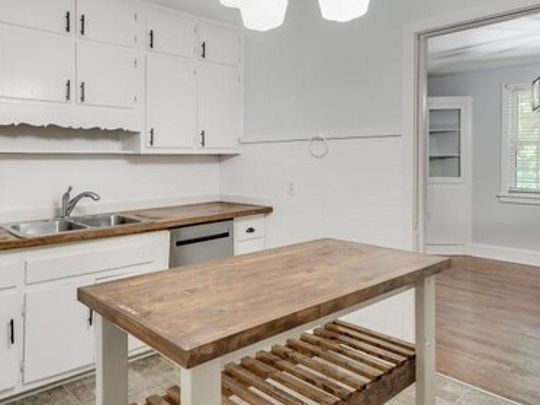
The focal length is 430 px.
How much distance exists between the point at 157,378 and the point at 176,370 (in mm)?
162

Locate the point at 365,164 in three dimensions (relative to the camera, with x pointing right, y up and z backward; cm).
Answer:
(62, 27, -309)

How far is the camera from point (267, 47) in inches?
142

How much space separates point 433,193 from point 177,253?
437 cm

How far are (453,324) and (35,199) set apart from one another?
10.9ft

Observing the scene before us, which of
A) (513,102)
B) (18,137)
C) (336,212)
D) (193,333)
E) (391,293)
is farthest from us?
(513,102)

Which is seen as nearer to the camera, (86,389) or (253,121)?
(86,389)

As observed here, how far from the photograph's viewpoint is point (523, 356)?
331cm

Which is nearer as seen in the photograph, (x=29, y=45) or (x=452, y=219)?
(x=29, y=45)

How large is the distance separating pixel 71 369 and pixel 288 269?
161 cm

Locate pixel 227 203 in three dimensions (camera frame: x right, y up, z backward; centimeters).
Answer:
(-40, -1, -389)

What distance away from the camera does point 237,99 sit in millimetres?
3804

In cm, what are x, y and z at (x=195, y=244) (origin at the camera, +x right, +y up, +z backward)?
(-54, -29, -307)

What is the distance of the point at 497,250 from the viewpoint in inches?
242

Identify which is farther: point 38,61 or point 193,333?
point 38,61

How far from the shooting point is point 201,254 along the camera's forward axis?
10.3ft

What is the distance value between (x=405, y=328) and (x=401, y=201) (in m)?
0.81

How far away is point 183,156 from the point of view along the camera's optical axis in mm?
3756

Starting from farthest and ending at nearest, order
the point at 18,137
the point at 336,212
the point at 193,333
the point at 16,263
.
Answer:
1. the point at 336,212
2. the point at 18,137
3. the point at 16,263
4. the point at 193,333

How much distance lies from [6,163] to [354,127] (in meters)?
2.39

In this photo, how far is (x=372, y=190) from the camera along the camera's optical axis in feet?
10.1

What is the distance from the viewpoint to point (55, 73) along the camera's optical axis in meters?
2.55

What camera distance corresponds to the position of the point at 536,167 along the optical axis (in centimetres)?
594
